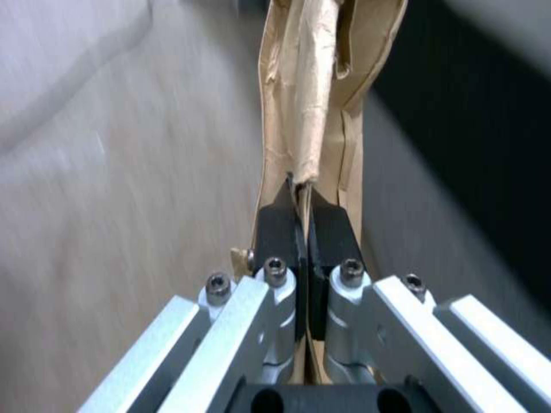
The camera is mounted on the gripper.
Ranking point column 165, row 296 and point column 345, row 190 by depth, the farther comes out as point column 165, row 296.
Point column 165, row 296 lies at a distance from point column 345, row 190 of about 33.6cm.
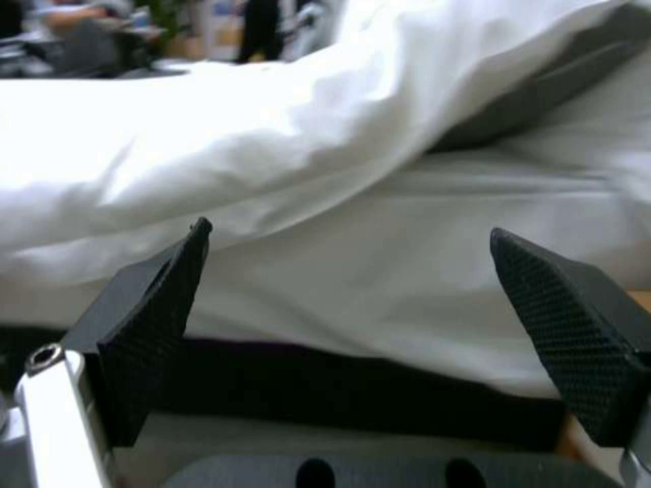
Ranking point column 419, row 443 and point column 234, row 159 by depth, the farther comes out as point column 419, row 443.
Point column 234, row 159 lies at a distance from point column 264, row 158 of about 3.1cm.
